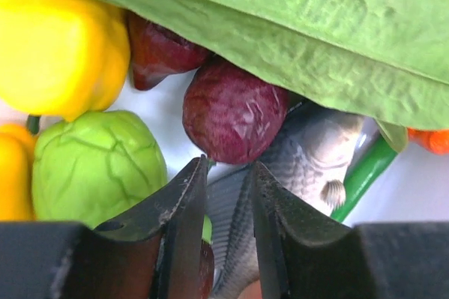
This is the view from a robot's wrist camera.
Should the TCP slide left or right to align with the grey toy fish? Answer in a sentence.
The answer is right.
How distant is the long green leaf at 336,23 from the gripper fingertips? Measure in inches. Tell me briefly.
About 3.0 in.
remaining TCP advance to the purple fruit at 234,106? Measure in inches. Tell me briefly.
0.9 in forward.
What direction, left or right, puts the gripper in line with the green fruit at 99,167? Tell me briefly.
From what I can see, left.
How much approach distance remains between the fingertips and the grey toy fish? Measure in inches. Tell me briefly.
About 0.9 in along the axis.
